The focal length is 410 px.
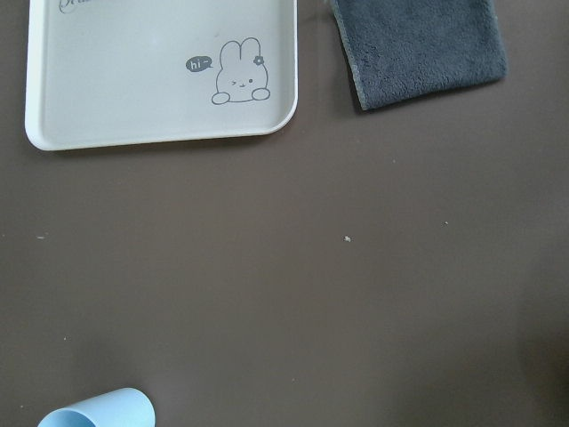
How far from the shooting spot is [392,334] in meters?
0.350

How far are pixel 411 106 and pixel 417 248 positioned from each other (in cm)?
12.4

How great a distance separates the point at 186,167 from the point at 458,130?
255 millimetres

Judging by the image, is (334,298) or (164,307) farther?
(164,307)

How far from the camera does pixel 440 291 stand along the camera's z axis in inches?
13.51

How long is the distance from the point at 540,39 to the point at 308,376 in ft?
1.135

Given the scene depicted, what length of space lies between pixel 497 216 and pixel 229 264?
238mm

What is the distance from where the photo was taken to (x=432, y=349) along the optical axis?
0.342 metres

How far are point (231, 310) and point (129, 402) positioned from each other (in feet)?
0.409

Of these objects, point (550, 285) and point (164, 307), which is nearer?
point (550, 285)

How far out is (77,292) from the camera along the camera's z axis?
1.425ft

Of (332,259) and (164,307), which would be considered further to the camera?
(164,307)

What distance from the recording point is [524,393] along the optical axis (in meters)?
0.322

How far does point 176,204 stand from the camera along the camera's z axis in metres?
0.411

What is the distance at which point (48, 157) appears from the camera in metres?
0.456

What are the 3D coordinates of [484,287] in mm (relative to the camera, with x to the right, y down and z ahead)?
(162, 62, 335)

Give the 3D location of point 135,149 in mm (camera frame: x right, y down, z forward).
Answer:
(-156, -66, 428)

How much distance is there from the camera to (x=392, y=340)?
35.0cm

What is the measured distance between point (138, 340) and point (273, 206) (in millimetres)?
193

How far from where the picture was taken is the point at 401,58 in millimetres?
354

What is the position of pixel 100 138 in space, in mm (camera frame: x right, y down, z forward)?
(-197, -79, 438)
